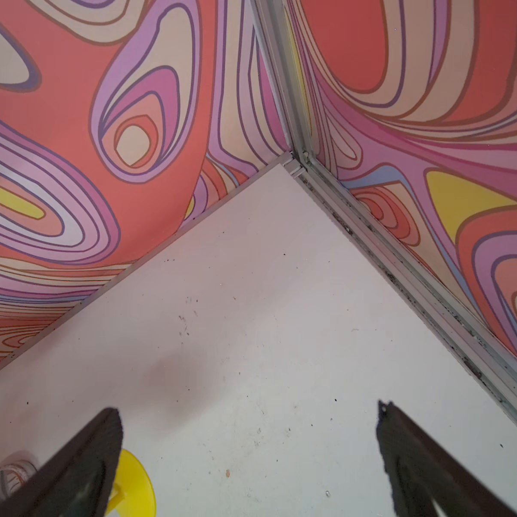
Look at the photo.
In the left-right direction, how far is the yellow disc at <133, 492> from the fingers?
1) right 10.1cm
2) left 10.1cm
2
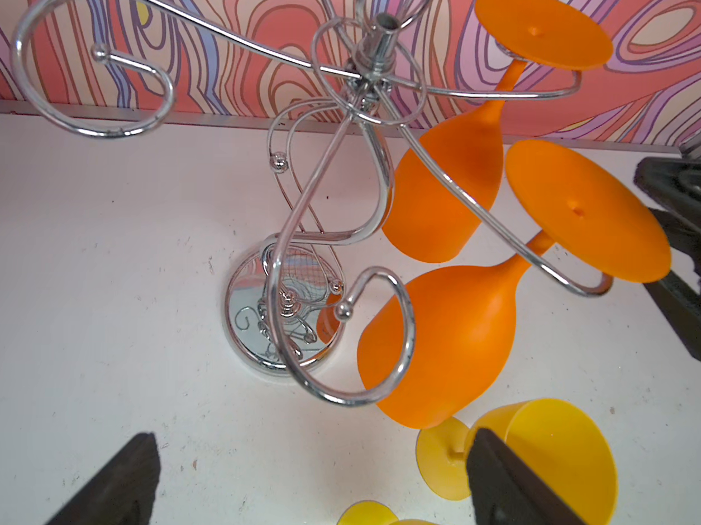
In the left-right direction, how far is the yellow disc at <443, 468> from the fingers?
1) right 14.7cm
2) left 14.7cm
1
